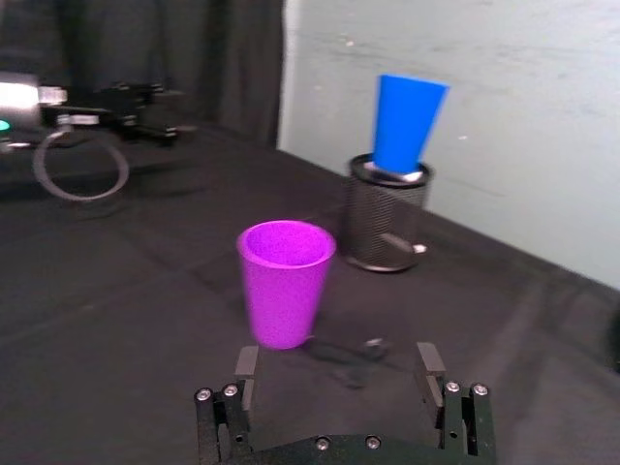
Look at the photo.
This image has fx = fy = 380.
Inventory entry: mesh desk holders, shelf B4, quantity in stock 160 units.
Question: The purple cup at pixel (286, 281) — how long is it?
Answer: 3.8 inches.

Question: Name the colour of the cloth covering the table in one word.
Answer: Black

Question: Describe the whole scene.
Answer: A purple cup stands on a surface covered in black cloth, with a black gripper in the foreground. Behind it, a blue object sits on top of a black mesh holder near a pale wall. Another piece of robotic equipment with a looped cable is visible at the left.

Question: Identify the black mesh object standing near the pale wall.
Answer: It is a cylindrical mesh holder, like a pencil cup.

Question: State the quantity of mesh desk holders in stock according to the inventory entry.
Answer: 160 units

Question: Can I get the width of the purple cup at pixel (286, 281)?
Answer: 2.2 inches.

